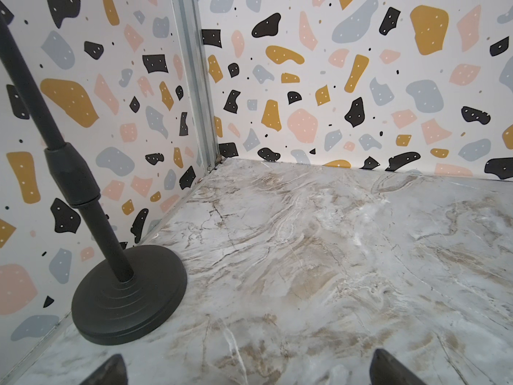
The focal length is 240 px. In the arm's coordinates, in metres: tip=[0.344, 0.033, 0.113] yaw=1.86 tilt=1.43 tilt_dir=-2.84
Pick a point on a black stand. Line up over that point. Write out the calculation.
Black stand: pixel (128, 298)
Going straight down, the gripper lands: below the image
Error right in the image ~ -0.121 m
Error up in the image ~ 0.107 m
Image right, in the arm's axes = (cos(yaw), sin(yaw)) = (cos(1.86), sin(1.86)) = (-0.285, 0.958)
Image up, in the arm's axes = (-sin(yaw), cos(yaw)) = (-0.958, -0.285)
Move = error right * image right + error up * image up = -0.121 * (-0.285, 0.958) + 0.107 * (-0.958, -0.285) = (-0.068, -0.146) m
Target = tip + move = (0.344, 0.033) + (-0.068, -0.146) = (0.276, -0.113) m
Length of the move = sqrt((-0.068)**2 + (-0.146)**2) = 0.161 m
Lined up before moving (within 0.02 m)? 0.161 >= 0.02, so no
